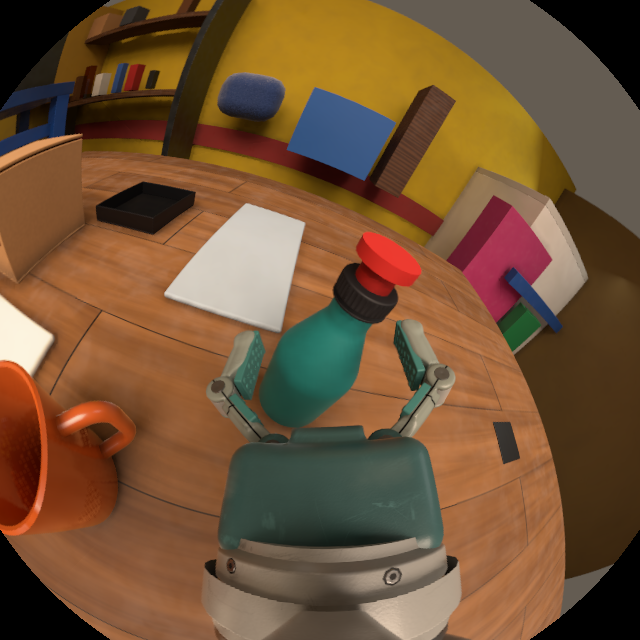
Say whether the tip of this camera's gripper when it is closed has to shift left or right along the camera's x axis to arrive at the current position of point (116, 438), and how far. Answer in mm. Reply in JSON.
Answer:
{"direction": "left", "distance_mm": 135}

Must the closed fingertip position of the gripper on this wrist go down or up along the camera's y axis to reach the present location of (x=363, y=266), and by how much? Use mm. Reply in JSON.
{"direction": "up", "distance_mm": 33}

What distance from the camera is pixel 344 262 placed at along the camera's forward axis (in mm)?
425

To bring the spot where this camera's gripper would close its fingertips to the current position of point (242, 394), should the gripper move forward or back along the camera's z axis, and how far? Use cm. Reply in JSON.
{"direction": "back", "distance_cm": 2.3}

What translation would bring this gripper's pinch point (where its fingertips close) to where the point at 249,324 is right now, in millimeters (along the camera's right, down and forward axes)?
(-79, -3, 118)

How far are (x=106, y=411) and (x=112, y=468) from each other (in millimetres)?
74

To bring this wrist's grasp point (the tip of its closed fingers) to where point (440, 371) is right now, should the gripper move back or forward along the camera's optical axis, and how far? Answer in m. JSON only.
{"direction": "back", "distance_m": 0.038}

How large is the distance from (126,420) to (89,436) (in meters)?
0.044

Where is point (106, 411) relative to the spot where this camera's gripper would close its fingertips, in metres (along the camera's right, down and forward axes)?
(-0.106, 0.036, -0.050)

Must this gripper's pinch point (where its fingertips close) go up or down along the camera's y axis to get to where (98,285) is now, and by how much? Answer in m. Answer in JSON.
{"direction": "up", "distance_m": 0.049}

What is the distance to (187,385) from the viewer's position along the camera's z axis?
0.554 feet

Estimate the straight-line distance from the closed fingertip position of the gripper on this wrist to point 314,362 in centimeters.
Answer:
1.9

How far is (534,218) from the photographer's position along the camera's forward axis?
2.359 ft

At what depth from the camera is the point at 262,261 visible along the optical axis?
0.312 metres

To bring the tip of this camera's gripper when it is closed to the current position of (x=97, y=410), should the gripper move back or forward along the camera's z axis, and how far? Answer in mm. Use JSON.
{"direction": "back", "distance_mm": 54}

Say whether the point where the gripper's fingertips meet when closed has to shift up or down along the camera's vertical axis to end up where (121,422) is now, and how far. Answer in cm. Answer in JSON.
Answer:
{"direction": "down", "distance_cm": 4.6}

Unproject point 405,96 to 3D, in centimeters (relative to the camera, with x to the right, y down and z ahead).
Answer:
(54.1, -141.3, 89.1)

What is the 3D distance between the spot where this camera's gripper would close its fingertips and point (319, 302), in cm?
19.6

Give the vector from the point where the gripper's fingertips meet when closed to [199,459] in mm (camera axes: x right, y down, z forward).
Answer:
(-94, 96, 14)
